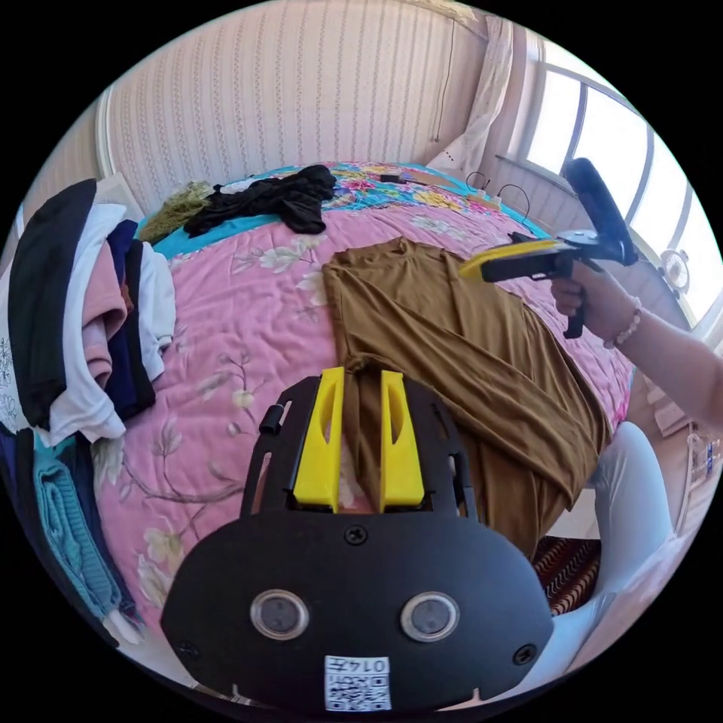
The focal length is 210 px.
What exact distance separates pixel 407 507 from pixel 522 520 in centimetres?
26.2

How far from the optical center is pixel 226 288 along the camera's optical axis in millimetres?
345

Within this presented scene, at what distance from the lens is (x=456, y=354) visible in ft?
1.000

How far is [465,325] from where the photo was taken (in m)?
0.336

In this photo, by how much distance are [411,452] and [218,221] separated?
2.921 ft

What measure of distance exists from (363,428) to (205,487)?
0.661 feet

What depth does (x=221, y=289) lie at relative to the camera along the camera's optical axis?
34.3 cm

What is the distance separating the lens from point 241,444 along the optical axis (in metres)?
0.207

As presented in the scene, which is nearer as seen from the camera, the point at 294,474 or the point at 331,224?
the point at 294,474

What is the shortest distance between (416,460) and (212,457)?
0.243 m

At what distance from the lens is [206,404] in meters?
0.231

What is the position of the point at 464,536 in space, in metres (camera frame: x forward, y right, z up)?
(0.044, 0.028, -0.046)

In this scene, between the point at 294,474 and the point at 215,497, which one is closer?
the point at 294,474

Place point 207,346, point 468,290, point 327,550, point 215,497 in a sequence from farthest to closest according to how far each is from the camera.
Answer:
point 468,290 > point 207,346 > point 215,497 > point 327,550

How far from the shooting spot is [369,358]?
0.265 meters

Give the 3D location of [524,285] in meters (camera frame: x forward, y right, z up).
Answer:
(0.446, 0.433, 0.227)

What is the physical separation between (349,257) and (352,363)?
0.877ft

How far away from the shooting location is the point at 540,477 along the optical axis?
0.204m

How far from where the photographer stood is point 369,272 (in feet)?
1.292

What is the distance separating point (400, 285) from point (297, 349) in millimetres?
233

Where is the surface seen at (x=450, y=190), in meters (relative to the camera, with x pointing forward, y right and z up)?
(0.910, 0.509, 1.046)

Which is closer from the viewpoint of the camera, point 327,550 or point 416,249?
point 327,550

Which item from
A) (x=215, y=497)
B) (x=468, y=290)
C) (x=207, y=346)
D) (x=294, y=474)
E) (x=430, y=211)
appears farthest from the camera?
(x=430, y=211)
